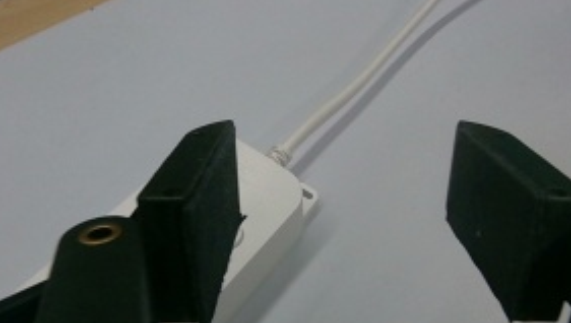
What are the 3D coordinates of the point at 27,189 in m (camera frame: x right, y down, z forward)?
(-0.146, 0.016, 0.259)

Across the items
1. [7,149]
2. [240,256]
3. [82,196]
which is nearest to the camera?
[240,256]

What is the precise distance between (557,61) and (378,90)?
0.488ft

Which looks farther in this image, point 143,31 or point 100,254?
point 143,31

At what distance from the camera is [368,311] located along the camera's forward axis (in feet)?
0.695

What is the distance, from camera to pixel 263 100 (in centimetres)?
30.4

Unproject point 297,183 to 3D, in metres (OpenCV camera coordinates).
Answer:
(0.006, 0.011, 0.221)

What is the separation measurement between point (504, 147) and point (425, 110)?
0.705 ft

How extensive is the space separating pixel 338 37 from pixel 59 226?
0.768 ft

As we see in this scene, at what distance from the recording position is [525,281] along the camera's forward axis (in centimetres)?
7.6

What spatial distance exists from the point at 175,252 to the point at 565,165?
272 mm

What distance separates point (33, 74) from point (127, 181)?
0.412 feet

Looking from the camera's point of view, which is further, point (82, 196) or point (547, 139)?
point (547, 139)

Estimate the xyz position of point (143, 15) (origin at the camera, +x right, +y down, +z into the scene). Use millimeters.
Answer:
(-113, -117, 365)

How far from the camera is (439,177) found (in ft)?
0.860

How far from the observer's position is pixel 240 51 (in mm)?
336

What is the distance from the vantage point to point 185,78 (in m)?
0.318

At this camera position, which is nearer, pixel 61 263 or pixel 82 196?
pixel 61 263

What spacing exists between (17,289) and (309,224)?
0.488 feet

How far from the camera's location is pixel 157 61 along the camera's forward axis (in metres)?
0.329

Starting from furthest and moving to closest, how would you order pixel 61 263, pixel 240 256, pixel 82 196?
pixel 82 196, pixel 240 256, pixel 61 263

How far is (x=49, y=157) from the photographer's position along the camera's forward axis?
273 millimetres

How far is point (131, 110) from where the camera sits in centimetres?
29.8
